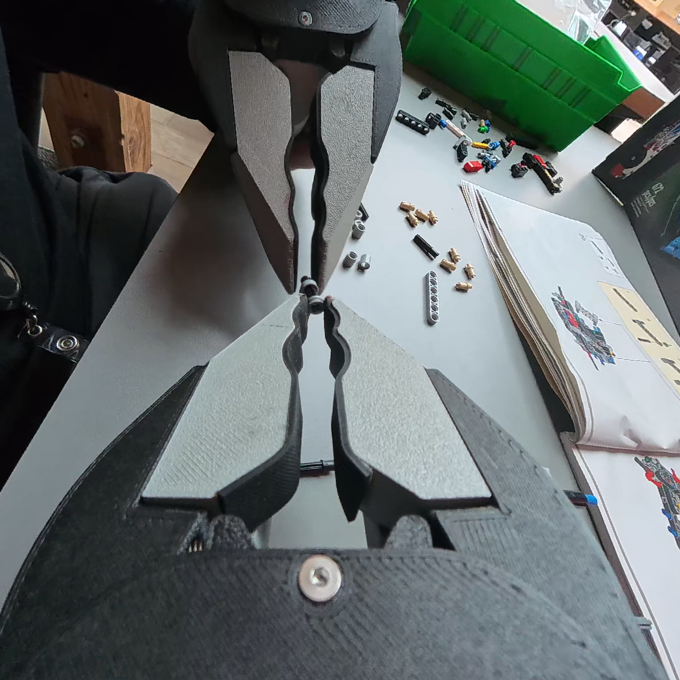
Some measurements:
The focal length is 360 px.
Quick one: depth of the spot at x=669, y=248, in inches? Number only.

17.5

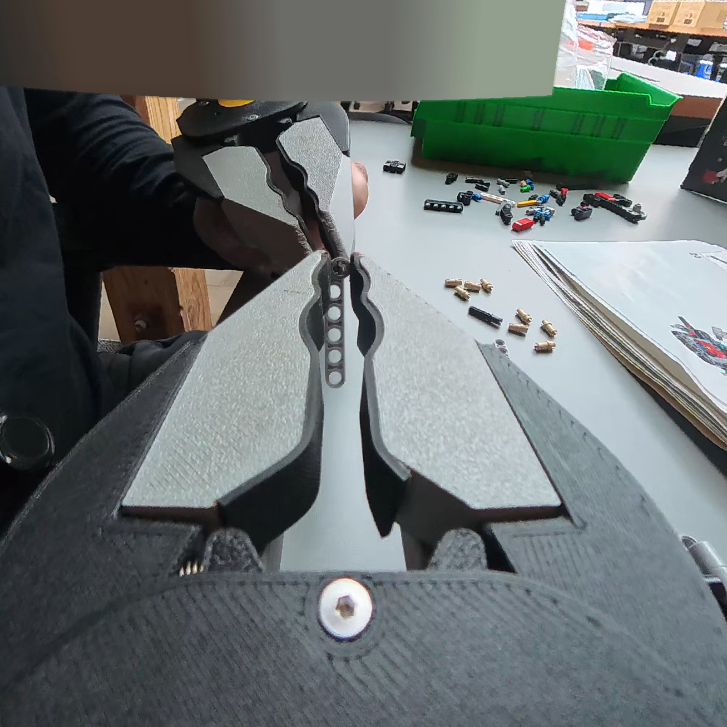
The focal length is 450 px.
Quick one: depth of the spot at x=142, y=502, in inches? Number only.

2.6

